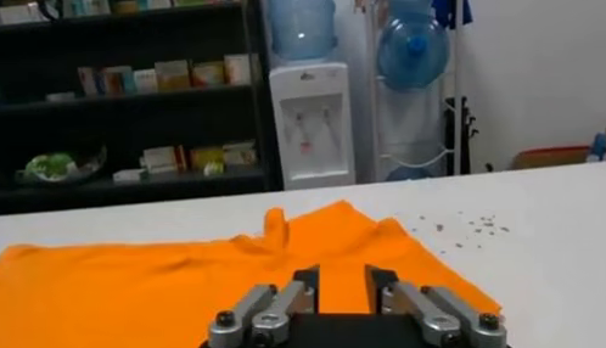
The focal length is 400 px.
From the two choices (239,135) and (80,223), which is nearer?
(80,223)

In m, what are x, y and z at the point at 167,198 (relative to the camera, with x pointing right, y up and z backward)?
(-0.672, -0.125, -2.017)

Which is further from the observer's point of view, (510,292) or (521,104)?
(521,104)

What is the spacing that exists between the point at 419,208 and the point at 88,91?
6.057 feet

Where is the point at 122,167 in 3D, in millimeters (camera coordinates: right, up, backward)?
(-893, 32, -2021)

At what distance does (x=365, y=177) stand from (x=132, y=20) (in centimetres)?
125.5

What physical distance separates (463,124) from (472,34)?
409mm

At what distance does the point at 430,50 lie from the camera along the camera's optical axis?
1370 millimetres

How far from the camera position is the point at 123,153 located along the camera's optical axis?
200.7cm

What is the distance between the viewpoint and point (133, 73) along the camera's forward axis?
1.822 meters

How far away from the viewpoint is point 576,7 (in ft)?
5.599

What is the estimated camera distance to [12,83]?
1940mm

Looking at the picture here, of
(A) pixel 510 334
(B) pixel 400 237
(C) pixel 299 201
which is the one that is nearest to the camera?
(A) pixel 510 334

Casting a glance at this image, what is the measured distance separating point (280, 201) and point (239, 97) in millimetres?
1393

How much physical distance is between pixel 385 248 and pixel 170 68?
1621mm

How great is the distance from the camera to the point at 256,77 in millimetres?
1625

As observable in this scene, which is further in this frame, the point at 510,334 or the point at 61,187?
the point at 61,187

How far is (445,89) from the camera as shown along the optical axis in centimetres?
182.6

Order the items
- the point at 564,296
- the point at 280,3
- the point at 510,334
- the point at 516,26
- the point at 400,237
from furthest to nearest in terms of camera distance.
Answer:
the point at 516,26
the point at 280,3
the point at 400,237
the point at 564,296
the point at 510,334

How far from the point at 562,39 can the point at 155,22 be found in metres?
1.841

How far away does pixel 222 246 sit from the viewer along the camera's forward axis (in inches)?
18.24

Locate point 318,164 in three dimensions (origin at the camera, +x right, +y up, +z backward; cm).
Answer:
(6.5, 3.7, -163.5)

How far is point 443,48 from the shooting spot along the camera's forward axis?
1.396 m
